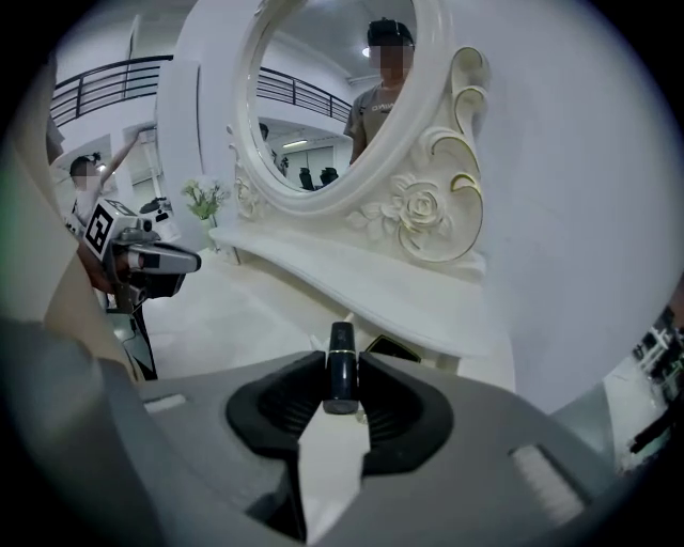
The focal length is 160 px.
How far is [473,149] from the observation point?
0.445 ft

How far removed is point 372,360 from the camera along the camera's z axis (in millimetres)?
91

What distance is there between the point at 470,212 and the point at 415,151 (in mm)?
111

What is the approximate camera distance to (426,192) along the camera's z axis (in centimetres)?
19.0

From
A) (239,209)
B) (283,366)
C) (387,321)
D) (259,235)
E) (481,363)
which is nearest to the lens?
(283,366)

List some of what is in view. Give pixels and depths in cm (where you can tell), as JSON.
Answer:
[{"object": "mirror", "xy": [321, 95]}, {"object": "shelf", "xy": [354, 279], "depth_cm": 23.2}]

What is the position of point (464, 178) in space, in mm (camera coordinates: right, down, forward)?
(155, -120, 162)

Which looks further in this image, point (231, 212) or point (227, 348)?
point (231, 212)

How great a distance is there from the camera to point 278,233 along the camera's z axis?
397 millimetres

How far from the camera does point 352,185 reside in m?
0.244

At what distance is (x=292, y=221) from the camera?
383 millimetres

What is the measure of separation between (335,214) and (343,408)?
294mm

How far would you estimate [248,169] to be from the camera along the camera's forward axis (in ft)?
1.218

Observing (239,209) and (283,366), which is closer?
(283,366)

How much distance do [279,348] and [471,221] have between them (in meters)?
0.341

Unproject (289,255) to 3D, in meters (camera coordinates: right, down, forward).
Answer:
(-0.102, -0.030, 0.292)

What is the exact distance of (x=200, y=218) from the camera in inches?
18.40

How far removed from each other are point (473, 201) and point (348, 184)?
0.187 m
